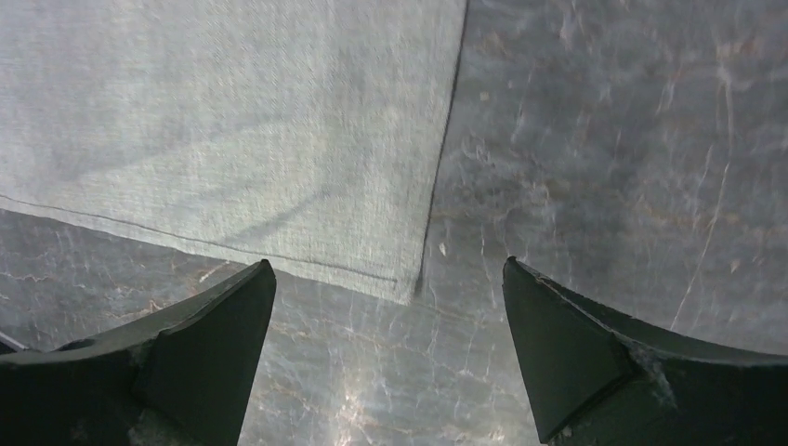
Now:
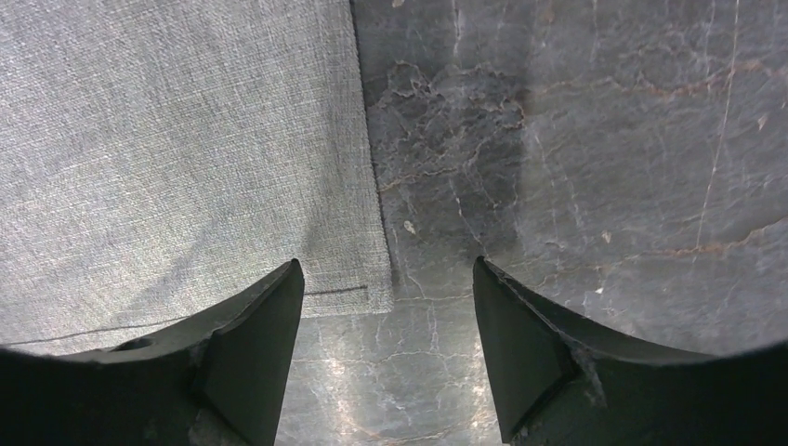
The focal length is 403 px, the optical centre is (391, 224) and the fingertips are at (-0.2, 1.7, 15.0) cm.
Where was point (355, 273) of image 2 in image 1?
[393, 268]
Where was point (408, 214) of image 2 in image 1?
[444, 239]
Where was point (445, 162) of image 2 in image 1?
[483, 211]
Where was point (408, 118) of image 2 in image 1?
[466, 172]
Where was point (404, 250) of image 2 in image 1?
[433, 264]
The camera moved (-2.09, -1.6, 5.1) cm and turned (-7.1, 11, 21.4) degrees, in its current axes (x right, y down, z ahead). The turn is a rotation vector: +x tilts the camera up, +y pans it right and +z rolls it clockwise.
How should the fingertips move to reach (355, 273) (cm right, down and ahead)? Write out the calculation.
Same point in image 1: (393, 268)
Lens distortion: small
Corrected for the turn = (393, 268) rotated by (7.1, -11, -21.4) degrees = (324, 230)
Parallax in y = 230 - 273 = -43 px
Pixels from centre = 230 - 224 = 6 px
Depth = (focal length * move down - pixels from centre * move ahead) / parallax = (403 * (-1.6) - 6 * 5.1) / (-43) = (-644.8 - 30.6) / (-43) = -675.4 / (-43) = 15.7 cm
Right of the camera = (x - centre x) * depth / focal length = (355 - 391) * 15.7 / 403 = -1.4 cm
Down from the camera = (y - centre y) * depth / focal length = (273 - 224) * 15.7 / 403 = 1.9 cm
From the fingertips = (right, down, depth) - fingertips = (-1.4, 1.9, 15.7) - (-0.2, 1.7, 15.0) = (-1.2, 0.2, 0.7) cm
Between the fingers? yes
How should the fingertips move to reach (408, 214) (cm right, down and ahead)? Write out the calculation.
Same point in image 1: (444, 239)
Lens distortion: small
Corrected for the turn = (444, 239) rotated by (7.1, -11, -21.4) degrees = (361, 184)
Parallax in x = 361 - 408 = -47 px
Pixels from centre = 361 - 391 = -30 px
Depth = (focal length * move right - pixels from centre * move ahead) / parallax = (403 * (-2.09) - (-30) * 5.1) / (-47) = (-842.27 - (-153)) / (-47) = -689.27 / (-47) = 14.7 cm
Right of the camera = (x - centre x) * depth / focal length = (408 - 391) * 14.7 / 403 = 0.6 cm
Down from the camera = (y - centre y) * depth / focal length = (214 - 224) * 14.7 / 403 = -0.4 cm
From the fingertips = (right, down, depth) - fingertips = (0.6, -0.4, 14.7) - (-0.2, 1.7, 15.0) = (0.8, -2.1, -0.3) cm
Between the fingers? maybe
